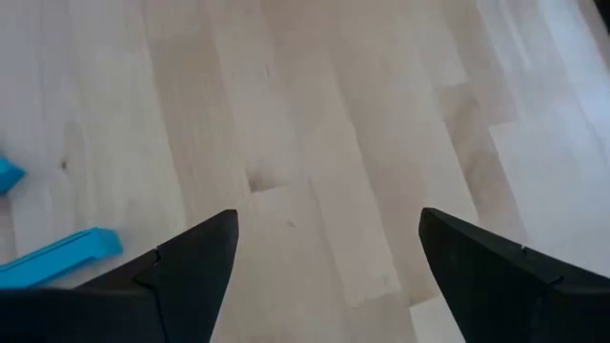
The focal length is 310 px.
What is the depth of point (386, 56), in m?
0.28
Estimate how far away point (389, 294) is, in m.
0.23
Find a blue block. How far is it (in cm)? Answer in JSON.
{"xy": [93, 244], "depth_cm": 16.4}
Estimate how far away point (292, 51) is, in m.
0.26
